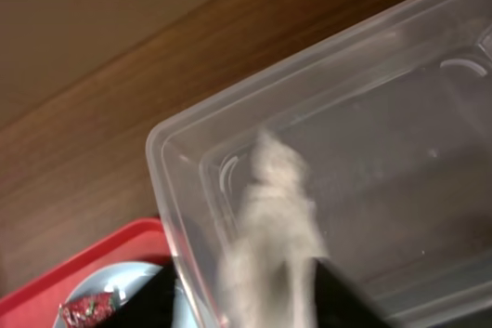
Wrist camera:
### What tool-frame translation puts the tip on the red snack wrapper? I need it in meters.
left: 0.164, down: 0.197, forward: 0.140

